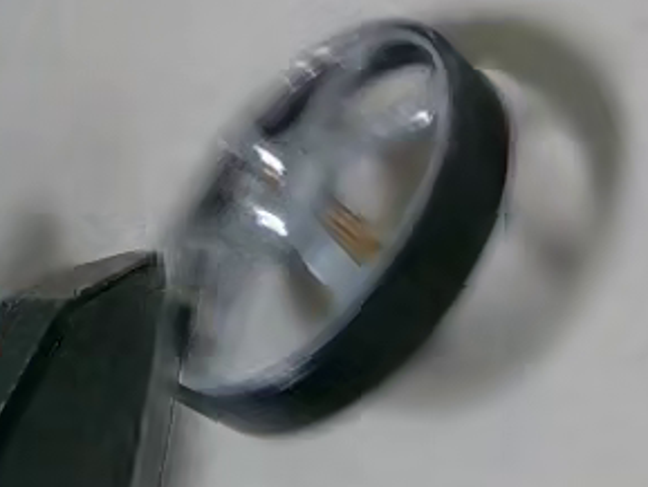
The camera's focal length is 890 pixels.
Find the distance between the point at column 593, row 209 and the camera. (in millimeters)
152 mm
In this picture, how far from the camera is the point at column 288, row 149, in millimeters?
186 mm
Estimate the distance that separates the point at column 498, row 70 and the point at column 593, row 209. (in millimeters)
36 mm
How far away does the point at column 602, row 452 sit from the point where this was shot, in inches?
5.6 in
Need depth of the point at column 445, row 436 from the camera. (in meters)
0.163 m
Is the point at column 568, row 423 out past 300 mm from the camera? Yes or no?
no
